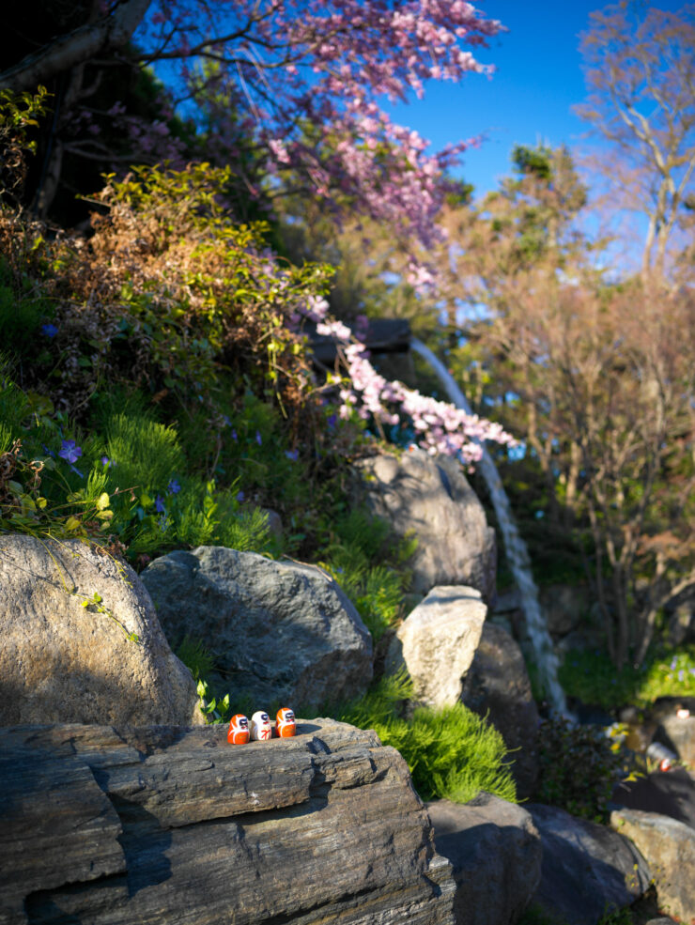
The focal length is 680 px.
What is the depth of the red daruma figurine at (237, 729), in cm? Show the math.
Opposite edges: (238, 714), (238, 744)
Physical size ≈ 9.7 cm
Size in pixels = 744 − 714 = 30 px
Depth = focal length × physical size / size in pixels = 680 × 9.7 / 30 = 219.9 cm
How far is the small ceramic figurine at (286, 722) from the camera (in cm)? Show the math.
Opposite edges: (285, 707), (285, 737)
Physical size ≈ 10.0 cm
Size in pixels = 737 − 707 = 30 px
Depth = focal length × physical size / size in pixels = 680 × 10.0 / 30 = 226.7 cm
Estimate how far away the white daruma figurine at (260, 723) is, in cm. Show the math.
Opposite edges: (260, 710), (260, 740)
Physical size ≈ 9.7 cm
Size in pixels = 740 − 710 = 30 px
Depth = focal length × physical size / size in pixels = 680 × 9.7 / 30 = 219.9 cm
